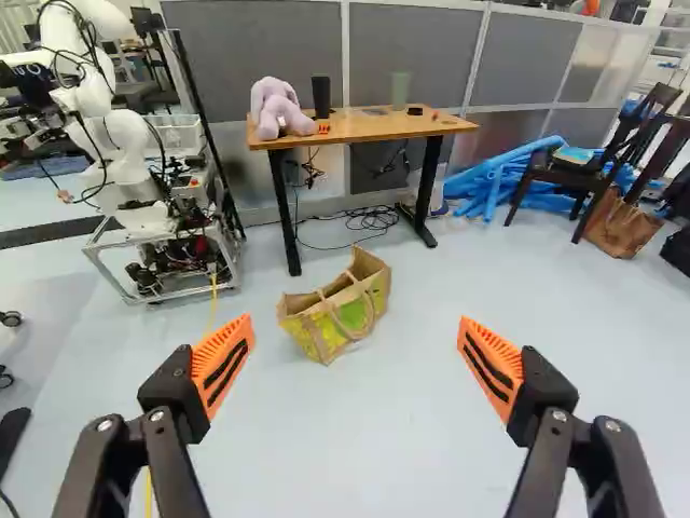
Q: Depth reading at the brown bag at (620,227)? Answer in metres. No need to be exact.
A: 1.5
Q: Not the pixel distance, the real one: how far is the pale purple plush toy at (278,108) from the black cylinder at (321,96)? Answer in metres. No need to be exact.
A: 0.3
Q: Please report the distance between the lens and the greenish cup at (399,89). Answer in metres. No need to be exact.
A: 1.4
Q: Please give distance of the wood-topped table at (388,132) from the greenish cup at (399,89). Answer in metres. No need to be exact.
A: 0.5
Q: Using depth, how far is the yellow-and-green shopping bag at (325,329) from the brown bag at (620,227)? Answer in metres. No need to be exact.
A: 1.9
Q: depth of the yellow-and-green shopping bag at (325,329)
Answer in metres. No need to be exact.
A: 1.0
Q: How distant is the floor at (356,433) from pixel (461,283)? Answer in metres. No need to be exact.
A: 0.9
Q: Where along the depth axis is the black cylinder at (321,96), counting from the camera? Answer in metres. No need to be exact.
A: 1.2
